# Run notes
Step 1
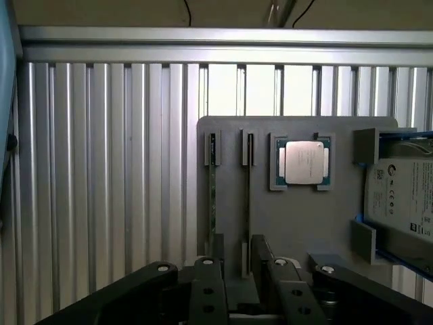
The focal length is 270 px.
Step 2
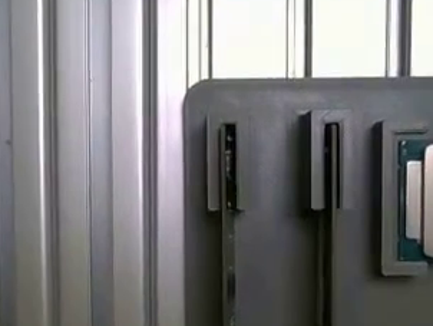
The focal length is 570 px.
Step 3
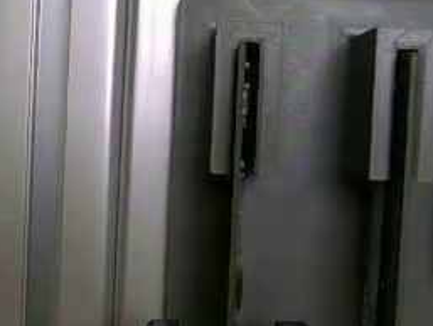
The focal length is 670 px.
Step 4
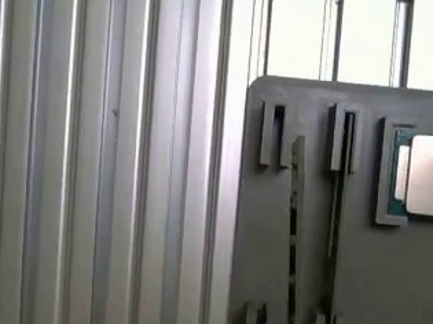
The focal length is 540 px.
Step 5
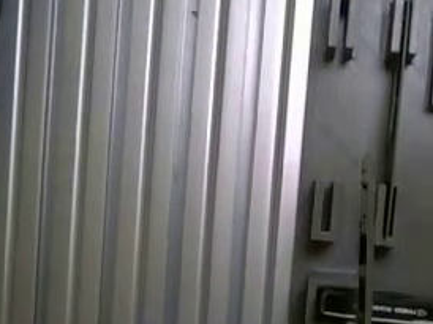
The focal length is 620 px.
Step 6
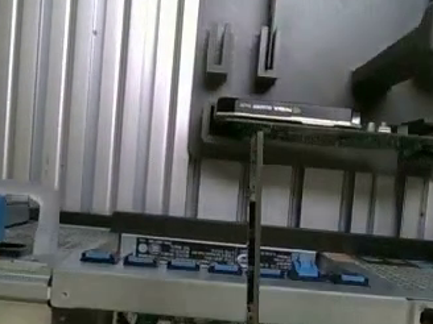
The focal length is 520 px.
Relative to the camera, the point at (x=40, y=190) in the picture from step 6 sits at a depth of 10.1 inches.
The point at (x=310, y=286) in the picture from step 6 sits 9.1 inches from the camera.
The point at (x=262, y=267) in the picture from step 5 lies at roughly 14.9 inches from the camera.
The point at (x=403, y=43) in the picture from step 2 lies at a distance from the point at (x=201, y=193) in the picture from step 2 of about 4.0 inches.
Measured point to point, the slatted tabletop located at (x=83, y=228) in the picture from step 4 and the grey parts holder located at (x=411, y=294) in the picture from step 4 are 7.4 inches apart.
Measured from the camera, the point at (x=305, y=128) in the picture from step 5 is 15.0 inches away.
